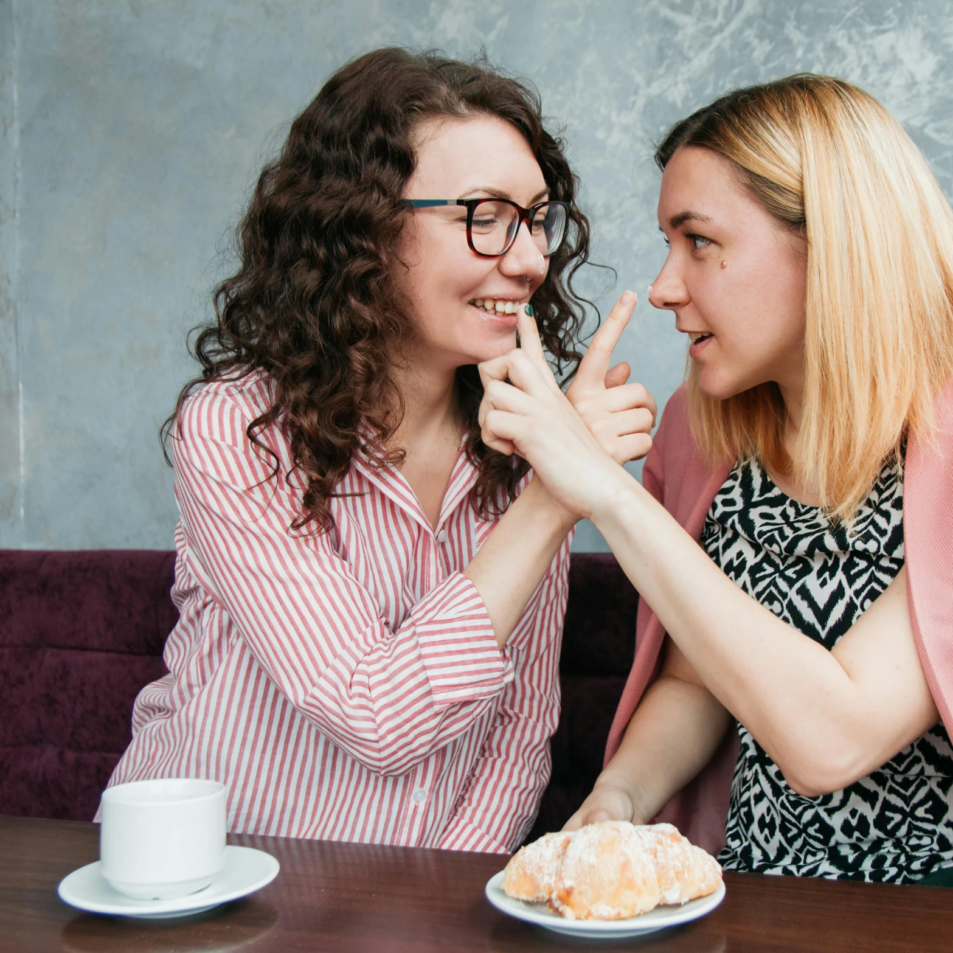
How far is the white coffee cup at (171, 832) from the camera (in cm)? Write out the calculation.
Opposite edges: (100, 838), (226, 838)
Real size ≈ 8.5 cm
Size in pixels = 226 - 100 = 126 px
Focal length ≈ 1160 px
Depth = focal length × real size / size in pixels = 1160 × 8.5 / 126 = 78.3 cm
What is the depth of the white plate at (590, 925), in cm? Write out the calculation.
Opposite edges: (485, 887), (724, 899)
Real size ≈ 15.4 cm
Size in pixels = √((724 - 485)² + (899 - 887)²) = 239 px
Depth = focal length × real size / size in pixels = 1160 × 15.4 / 239 = 74.7 cm
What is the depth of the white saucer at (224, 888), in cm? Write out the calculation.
Opposite edges: (58, 895), (279, 867)
Real size ≈ 15.6 cm
Size in pixels = √((279 - 58)² + (895 - 867)²) = 223 px
Depth = focal length × real size / size in pixels = 1160 × 15.6 / 223 = 81.1 cm
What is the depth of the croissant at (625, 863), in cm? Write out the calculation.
Opposite edges: (504, 869), (721, 869)
Real size ≈ 14.5 cm
Size in pixels = 721 - 504 = 217 px
Depth = focal length × real size / size in pixels = 1160 × 14.5 / 217 = 77.5 cm
